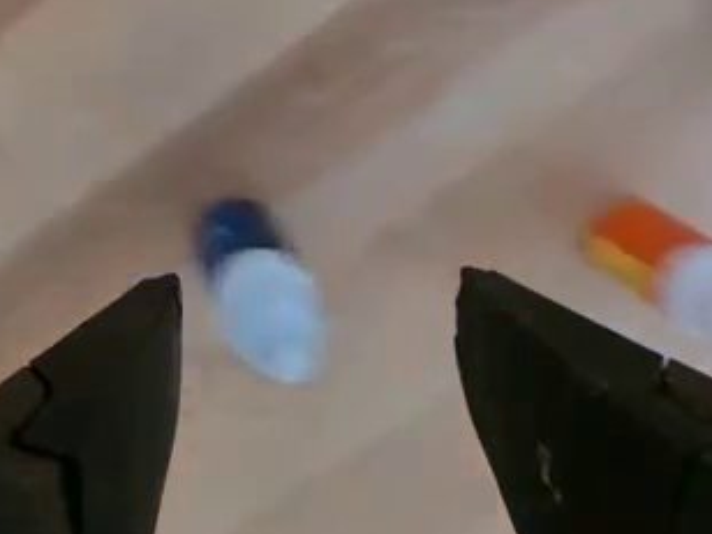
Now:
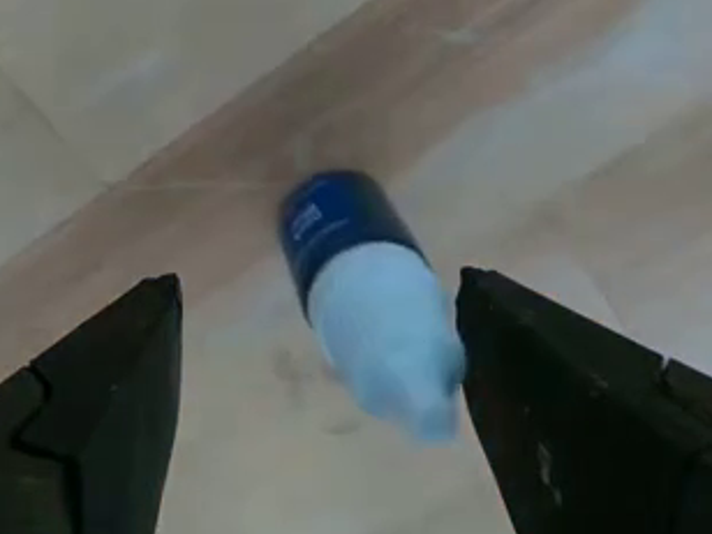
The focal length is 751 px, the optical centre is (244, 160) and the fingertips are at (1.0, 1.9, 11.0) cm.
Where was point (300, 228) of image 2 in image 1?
[210, 242]
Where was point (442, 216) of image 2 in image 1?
[318, 233]
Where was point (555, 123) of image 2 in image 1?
[399, 162]
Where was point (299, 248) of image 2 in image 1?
[210, 258]
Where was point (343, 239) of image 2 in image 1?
[244, 251]
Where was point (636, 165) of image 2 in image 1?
[461, 192]
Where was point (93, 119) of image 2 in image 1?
[49, 156]
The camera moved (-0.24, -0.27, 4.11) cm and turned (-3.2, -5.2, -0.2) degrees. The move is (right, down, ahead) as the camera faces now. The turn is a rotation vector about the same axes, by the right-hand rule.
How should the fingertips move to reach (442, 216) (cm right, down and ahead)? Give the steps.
In image 1: (318, 233)
Lens distortion: small
Without the rotation = (318, 233) rotated by (3.2, 5.2, 0.2) degrees = (387, 192)
Disparity in x = 387 - 442 = -55 px
Pixels from centre = 387 - 244 = 143 px
Depth = (focal length × move right - pixels from centre × move ahead) / disparity = (751 × (-0.24) - 143 × 4.11) / (-55) = (-180.24 - 587.73) / (-55) = -767.97 / (-55) = 14.0 cm
Right of the camera = (x - centre x) × depth / focal length = (442 - 244) × 14.0 / 751 = 3.7 cm
Down from the camera = (y - centre y) × depth / focal length = (216 - 160) × 14.0 / 751 = 1.0 cm
Offset = (right, down, depth) - fingertips = (3.7, 1.0, 14.0) - (1.0, 1.9, 11.0) = (2.7, -0.9, 3.0) cm
Between the fingers? no
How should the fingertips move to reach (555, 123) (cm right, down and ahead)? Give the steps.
In image 1: (399, 162)
Lens distortion: small
Without the rotation = (399, 162) rotated by (3.2, 5.2, 0.2) degrees = (472, 120)
Disparity in x = 472 - 555 = -83 px
Pixels from centre = 472 - 244 = 228 px
Depth = (focal length × move right - pixels from centre × move ahead) / disparity = (751 × (-0.24) - 228 × 4.11) / (-83) = (-180.24 - 937.08) / (-83) = -1117.32 / (-83) = 13.5 cm
Right of the camera = (x - centre x) × depth / focal length = (555 - 244) × 13.5 / 751 = 5.6 cm
Down from the camera = (y - centre y) × depth / focal length = (123 - 160) × 13.5 / 751 = -0.7 cm
Offset = (right, down, depth) - fingertips = (5.6, -0.7, 13.5) - (1.0, 1.9, 11.0) = (4.6, -2.6, 2.5) cm
Between the fingers? no
